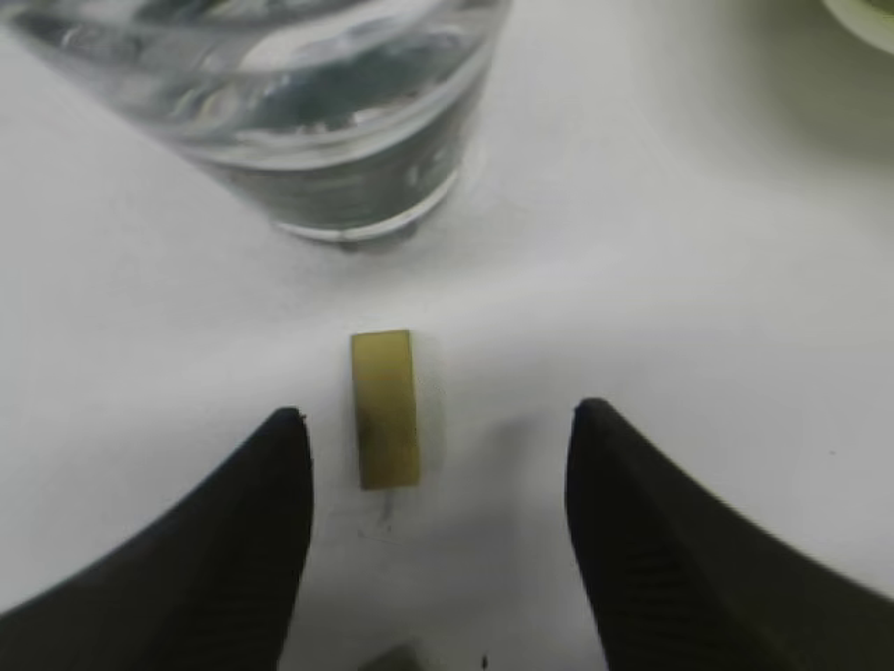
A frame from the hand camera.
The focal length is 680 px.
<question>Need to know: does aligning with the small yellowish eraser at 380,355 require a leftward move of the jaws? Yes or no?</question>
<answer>yes</answer>
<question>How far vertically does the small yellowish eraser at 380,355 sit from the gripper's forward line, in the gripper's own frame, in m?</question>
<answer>0.010 m up</answer>
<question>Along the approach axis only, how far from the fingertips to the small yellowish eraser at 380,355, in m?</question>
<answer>about 0.018 m</answer>
